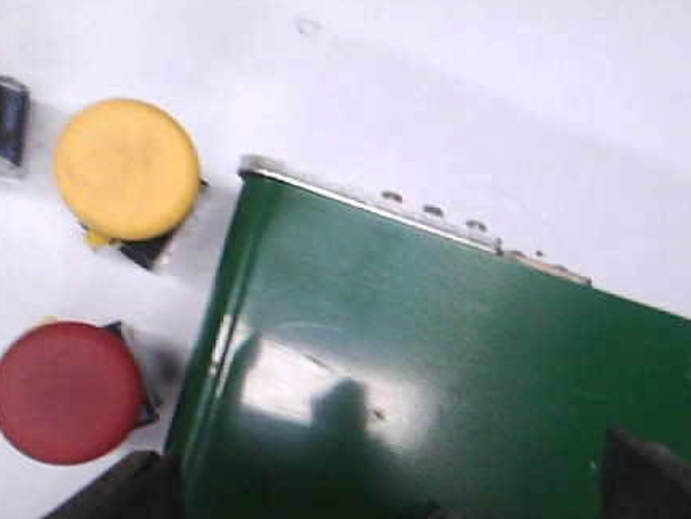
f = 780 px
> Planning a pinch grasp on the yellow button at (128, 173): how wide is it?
About 37 mm.
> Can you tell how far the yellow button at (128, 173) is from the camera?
About 218 mm.
